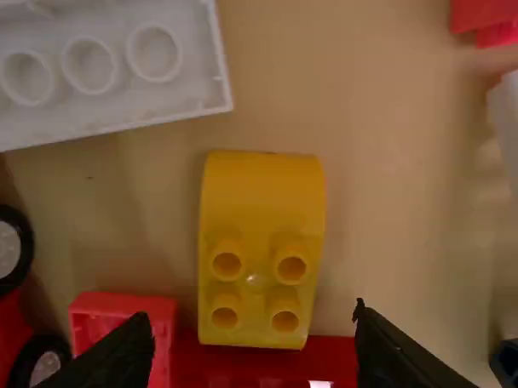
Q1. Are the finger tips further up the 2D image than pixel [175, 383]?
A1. Yes

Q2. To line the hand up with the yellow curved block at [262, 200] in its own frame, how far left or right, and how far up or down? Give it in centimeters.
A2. 0.2 cm right; 3.6 cm up

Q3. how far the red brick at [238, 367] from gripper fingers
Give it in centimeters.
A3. About 2.1 cm

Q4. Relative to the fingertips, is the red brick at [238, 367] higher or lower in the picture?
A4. Lower

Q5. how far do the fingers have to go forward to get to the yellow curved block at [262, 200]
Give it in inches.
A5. About 0.3 in

